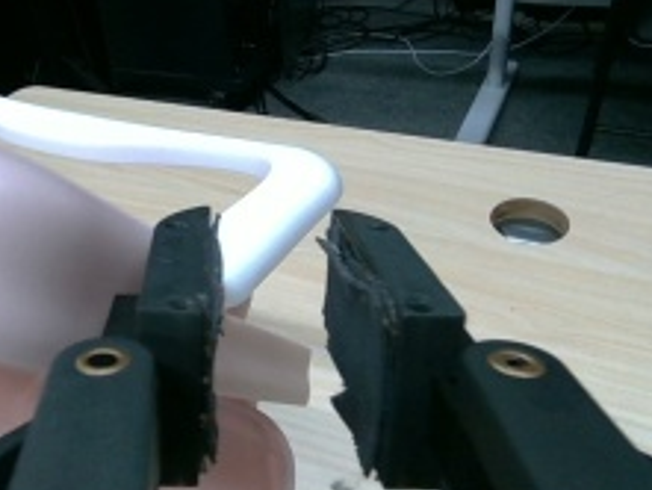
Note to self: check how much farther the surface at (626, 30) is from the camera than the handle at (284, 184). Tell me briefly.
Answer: 39.5 inches more distance.
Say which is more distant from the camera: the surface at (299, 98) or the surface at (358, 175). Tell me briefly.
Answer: I'd go with the surface at (299, 98).
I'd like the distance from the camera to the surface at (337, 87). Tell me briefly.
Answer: 73.5 inches from the camera.
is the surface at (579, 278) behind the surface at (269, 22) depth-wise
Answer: No.
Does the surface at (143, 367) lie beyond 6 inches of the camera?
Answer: No.
